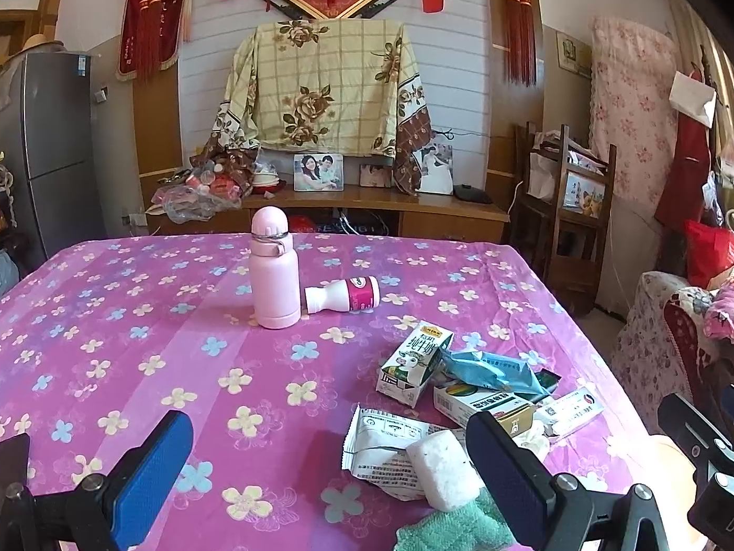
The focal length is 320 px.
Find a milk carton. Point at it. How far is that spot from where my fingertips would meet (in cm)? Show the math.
Where the fingertips would meet: pixel (326, 405), depth ≈ 13.1 cm
Milk carton: pixel (414, 363), depth ≈ 33.5 cm
Forward = object depth - fingertip depth = 33.5 - 13.1 = 20.4 cm
Right of the fingertips ≈ 9.5 cm
Down from the fingertips ≈ 1.0 cm
Straight-line distance = sqrt(forward^2 + right^2 + down^2) = sqrt(20.4^2 + 9.5^2 + 1.0^2) = 22.5 cm
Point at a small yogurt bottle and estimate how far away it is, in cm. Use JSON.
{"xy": [344, 295], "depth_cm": 47.0}
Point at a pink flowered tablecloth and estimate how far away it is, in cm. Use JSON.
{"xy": [119, 329], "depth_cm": 45.8}
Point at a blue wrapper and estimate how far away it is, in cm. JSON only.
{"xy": [490, 371], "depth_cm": 27.7}
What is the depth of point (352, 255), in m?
0.70
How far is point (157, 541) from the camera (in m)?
0.20
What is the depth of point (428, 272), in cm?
62.3
